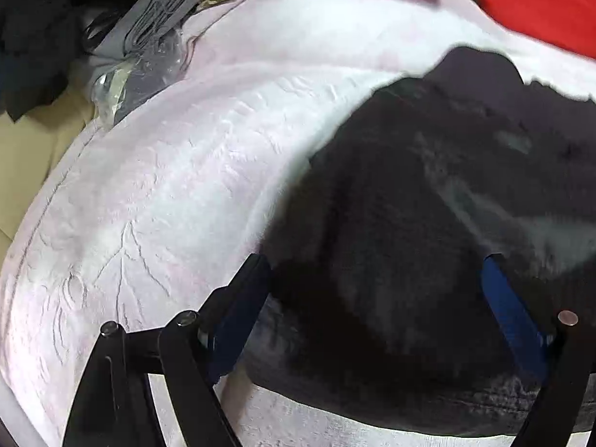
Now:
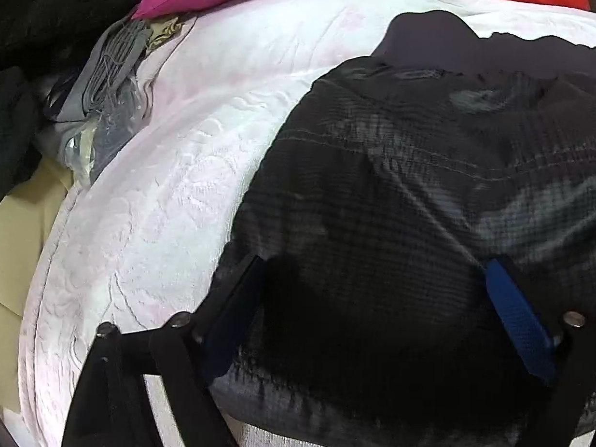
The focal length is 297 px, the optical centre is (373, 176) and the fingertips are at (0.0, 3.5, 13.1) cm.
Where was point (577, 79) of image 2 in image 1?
out of view
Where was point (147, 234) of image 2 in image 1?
[174, 191]
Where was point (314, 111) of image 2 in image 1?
[376, 118]
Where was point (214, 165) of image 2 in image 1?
[255, 140]
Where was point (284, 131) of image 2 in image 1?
[344, 130]
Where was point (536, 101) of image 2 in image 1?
[563, 158]
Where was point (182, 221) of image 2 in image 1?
[215, 186]
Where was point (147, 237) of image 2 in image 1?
[173, 193]
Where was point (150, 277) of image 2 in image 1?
[172, 234]
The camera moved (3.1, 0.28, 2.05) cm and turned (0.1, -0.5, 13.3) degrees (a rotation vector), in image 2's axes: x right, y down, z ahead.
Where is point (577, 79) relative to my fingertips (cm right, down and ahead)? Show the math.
In image 1: out of view, so can't triangulate
Depth ≈ 15.6 cm
Right of the camera ≈ 13.6 cm
Down from the camera ≈ -6.5 cm
Offset = (right, down, depth) − fingertips = (13.6, -6.5, 15.6) − (0.0, 3.5, 13.1) = (13.6, -10.0, 2.5) cm
Is that point where the fingertips would close? no
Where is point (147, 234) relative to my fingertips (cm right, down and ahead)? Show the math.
In image 1: (174, 191)
Lens distortion: too large to triangulate
Depth ≈ 19.8 cm
Right of the camera ≈ -19.6 cm
Down from the camera ≈ 5.1 cm
Offset = (right, down, depth) − fingertips = (-19.6, 5.1, 19.8) − (0.0, 3.5, 13.1) = (-19.6, 1.6, 6.7) cm
Is that point where the fingertips would close? no
